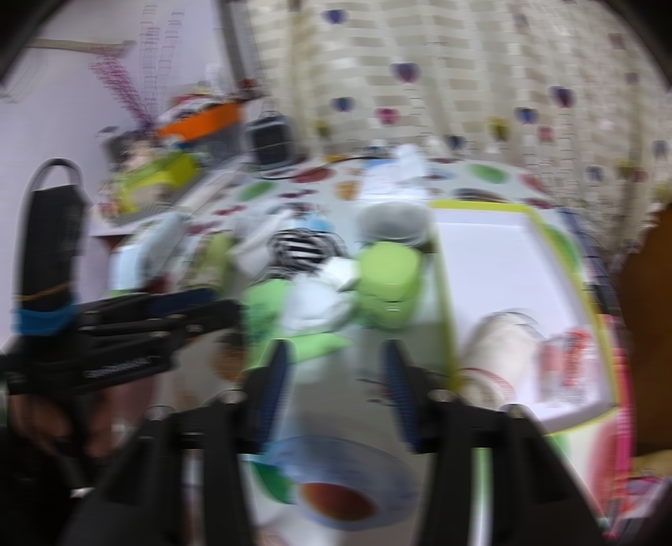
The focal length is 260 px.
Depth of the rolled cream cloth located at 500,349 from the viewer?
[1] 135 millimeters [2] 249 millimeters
[1]

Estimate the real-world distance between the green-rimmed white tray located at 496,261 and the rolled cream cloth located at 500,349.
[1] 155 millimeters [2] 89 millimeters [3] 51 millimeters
[1]

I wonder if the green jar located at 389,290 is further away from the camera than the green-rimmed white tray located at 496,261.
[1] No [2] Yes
[1]

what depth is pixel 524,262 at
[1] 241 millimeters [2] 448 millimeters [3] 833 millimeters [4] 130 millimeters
[1]

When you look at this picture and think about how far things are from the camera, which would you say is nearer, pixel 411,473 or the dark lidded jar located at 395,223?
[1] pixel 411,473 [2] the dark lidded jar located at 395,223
[1]

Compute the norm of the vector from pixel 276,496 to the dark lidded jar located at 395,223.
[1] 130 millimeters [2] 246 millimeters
[2]

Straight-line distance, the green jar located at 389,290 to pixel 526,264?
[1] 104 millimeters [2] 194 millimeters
[2]

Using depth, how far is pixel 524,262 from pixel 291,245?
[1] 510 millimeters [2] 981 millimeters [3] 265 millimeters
[3]

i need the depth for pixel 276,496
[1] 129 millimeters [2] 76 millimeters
[1]

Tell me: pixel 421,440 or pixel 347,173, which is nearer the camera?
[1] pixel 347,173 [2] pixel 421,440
[2]

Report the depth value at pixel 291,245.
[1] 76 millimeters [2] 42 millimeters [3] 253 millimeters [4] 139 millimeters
[3]

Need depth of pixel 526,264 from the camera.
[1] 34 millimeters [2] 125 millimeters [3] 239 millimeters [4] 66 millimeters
[3]

